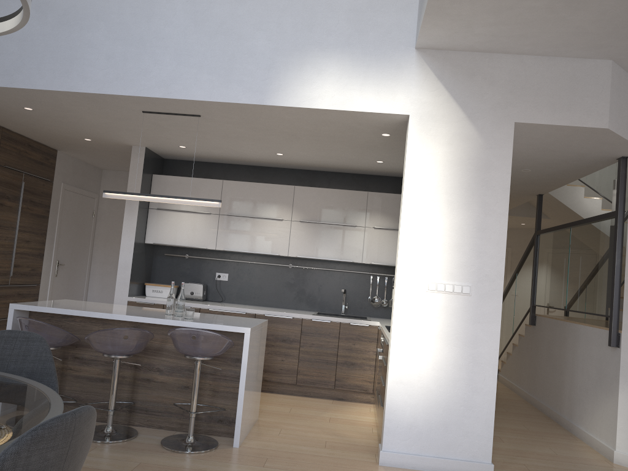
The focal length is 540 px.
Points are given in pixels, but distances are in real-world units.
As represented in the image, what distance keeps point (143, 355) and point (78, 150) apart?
3444mm

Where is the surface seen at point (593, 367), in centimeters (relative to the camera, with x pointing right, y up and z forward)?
(251, -118, 487)

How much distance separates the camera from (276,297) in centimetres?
634

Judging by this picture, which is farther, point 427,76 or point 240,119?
point 240,119

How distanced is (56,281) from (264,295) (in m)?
2.74

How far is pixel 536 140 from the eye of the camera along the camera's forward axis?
4314 millimetres

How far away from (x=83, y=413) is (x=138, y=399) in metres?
3.02

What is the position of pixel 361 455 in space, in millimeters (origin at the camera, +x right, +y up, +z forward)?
(345, -1600, 3947)

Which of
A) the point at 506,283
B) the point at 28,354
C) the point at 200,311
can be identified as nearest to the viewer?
the point at 28,354

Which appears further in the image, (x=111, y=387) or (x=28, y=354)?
(x=111, y=387)

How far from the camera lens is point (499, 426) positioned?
5.18 metres

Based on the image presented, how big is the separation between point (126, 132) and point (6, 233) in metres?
1.81

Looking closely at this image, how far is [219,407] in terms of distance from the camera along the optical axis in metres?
4.05

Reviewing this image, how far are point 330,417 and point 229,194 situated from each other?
269cm

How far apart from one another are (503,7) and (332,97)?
1294mm

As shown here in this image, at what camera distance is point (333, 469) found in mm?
3618

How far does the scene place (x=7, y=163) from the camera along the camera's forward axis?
576cm

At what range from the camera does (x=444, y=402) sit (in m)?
3.80

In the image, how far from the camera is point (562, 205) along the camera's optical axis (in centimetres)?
780

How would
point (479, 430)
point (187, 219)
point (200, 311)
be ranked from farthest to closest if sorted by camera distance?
point (187, 219) → point (200, 311) → point (479, 430)

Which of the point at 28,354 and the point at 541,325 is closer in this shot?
the point at 28,354

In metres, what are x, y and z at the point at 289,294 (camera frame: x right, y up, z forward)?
(-0.28, -0.68, 6.34)

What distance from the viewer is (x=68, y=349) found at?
4226 millimetres
